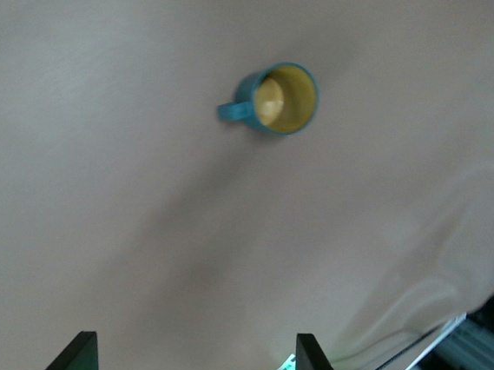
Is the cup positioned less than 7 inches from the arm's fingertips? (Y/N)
N.
